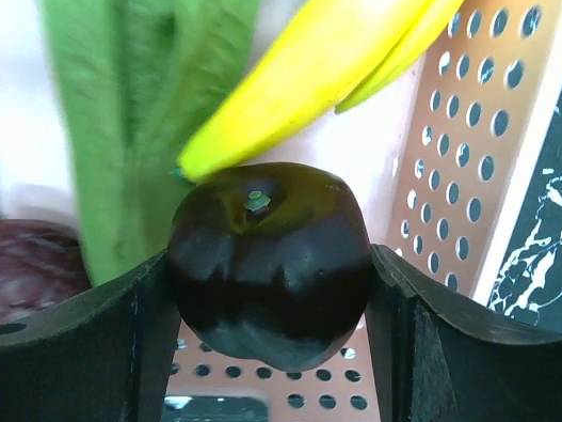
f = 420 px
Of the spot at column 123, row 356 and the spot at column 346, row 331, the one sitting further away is the spot at column 346, row 331.
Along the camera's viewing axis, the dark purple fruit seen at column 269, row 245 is 106mm out.
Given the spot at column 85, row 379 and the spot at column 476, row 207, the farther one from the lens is the spot at column 476, row 207.
